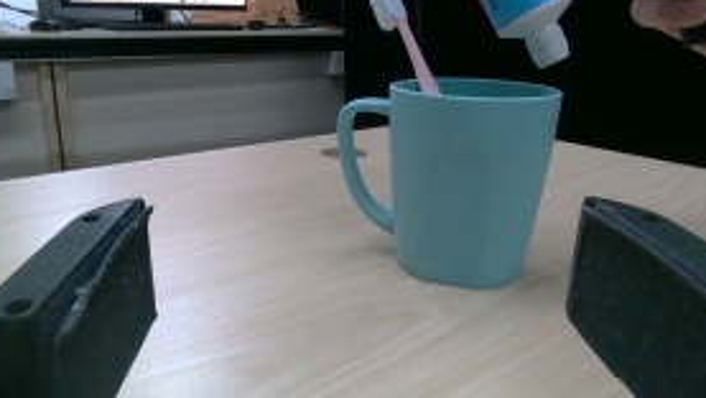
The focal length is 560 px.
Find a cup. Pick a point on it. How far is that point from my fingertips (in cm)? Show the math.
Where the fingertips would meet: pixel (353, 231), depth ≈ 11.4 cm
Cup: pixel (472, 136), depth ≈ 25.9 cm
Forward = object depth - fingertip depth = 25.9 - 11.4 = 14.5 cm
Right of the fingertips ≈ 6.8 cm
Down from the fingertips ≈ -3.5 cm
Total distance = √(forward² + right² + down²) = √(14.5² + 6.8² + (-3.5)²) = 16.4 cm
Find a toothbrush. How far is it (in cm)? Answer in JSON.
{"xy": [391, 11], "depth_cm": 33.1}
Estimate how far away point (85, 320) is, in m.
0.07
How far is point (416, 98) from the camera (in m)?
0.27
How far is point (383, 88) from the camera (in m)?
1.42
